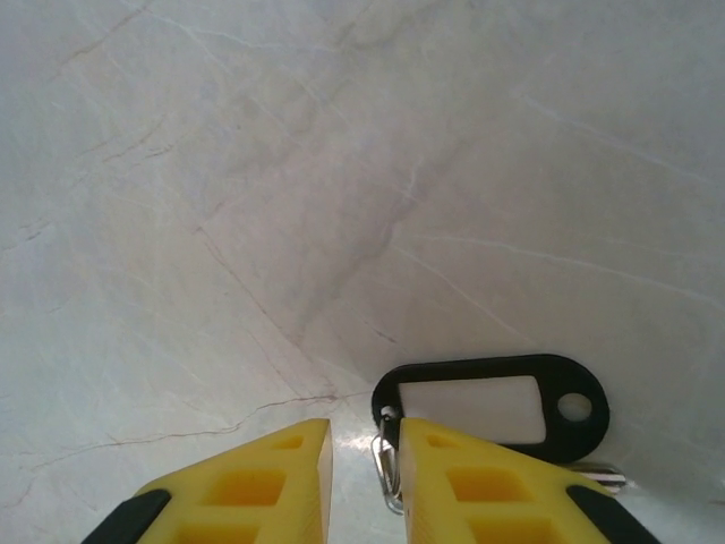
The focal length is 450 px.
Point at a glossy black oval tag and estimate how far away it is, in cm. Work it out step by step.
Pixel: (510, 401)
Endpoints: (372, 409), (608, 409)
Size in the image = 608 - 372 = 236 px
Real size ≈ 5.1 cm
Distance from the camera = focal length · real size / size in the image = 450 · 5.1 / 236 = 9.7 cm
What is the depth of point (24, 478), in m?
0.19
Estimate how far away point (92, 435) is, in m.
0.17
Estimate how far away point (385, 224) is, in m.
0.10
